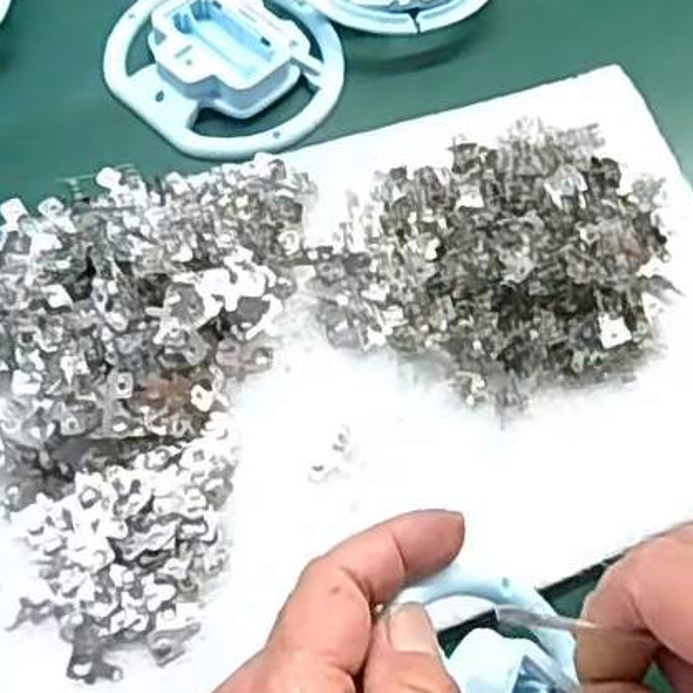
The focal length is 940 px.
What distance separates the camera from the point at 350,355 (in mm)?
344

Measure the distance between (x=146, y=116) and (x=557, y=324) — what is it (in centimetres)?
19.1

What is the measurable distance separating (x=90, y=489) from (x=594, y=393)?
17.8cm

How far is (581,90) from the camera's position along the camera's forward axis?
0.408 m

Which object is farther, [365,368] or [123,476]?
[365,368]

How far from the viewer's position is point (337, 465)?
0.327 m

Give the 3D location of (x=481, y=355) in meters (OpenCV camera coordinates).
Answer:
(0.048, 0.002, 0.342)

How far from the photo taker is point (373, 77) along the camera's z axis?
1.358 ft

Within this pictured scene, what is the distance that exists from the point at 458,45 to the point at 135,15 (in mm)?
151

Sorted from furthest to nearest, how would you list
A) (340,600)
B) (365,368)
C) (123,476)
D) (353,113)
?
1. (353,113)
2. (365,368)
3. (123,476)
4. (340,600)

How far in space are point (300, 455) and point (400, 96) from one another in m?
0.174

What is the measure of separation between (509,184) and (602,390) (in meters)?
0.087

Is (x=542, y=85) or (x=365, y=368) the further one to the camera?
(x=542, y=85)

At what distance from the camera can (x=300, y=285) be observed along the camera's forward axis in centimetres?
35.4

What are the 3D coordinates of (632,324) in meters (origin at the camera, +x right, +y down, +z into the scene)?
(0.105, -0.009, 0.349)

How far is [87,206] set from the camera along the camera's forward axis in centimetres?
34.9

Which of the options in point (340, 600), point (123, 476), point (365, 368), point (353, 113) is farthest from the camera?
point (353, 113)

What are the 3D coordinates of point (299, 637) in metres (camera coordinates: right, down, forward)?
(-0.011, 0.067, 0.232)

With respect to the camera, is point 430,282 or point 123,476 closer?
point 123,476

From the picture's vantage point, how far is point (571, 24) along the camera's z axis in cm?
43.8

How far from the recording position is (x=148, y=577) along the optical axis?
299 mm

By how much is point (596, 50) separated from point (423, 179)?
12.9cm

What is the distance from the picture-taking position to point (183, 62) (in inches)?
15.19
